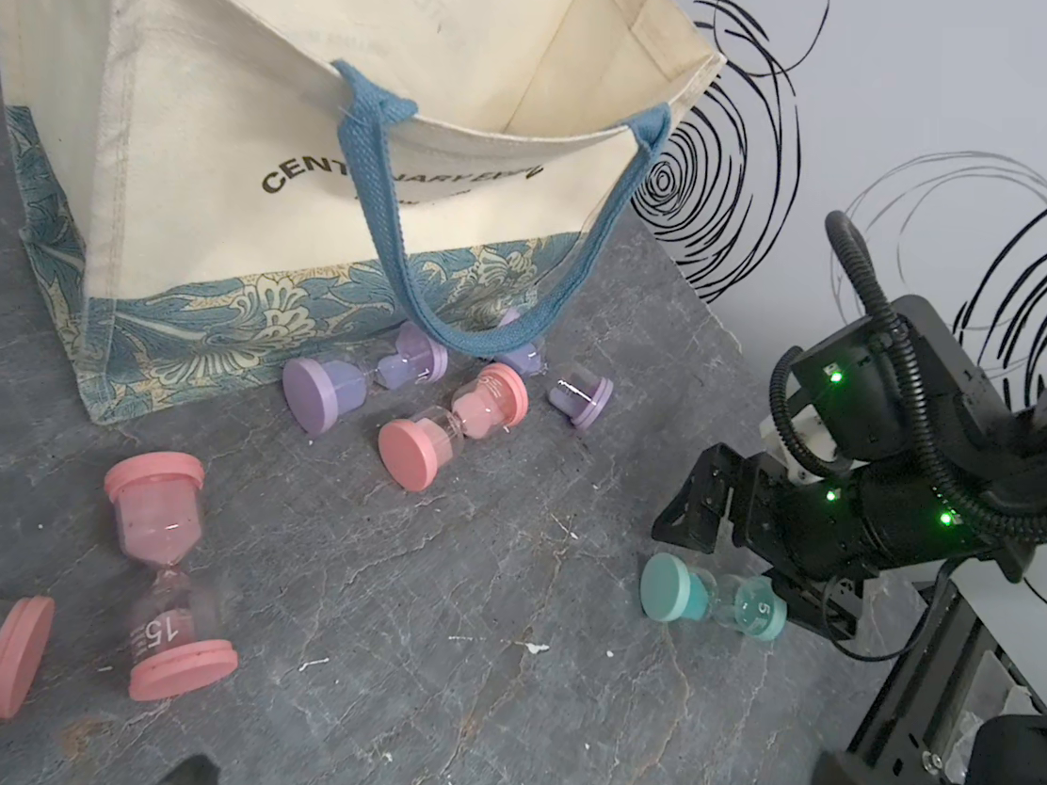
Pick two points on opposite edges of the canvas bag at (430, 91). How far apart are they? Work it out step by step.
Real size ≈ 37.6 cm
Opposite edges: (12, 138), (720, 59)
Apparent size = √((720 - 12)² + (138 - 59)²) = 712 px
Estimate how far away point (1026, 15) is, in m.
0.503
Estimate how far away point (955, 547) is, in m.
0.317
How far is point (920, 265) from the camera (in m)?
0.599
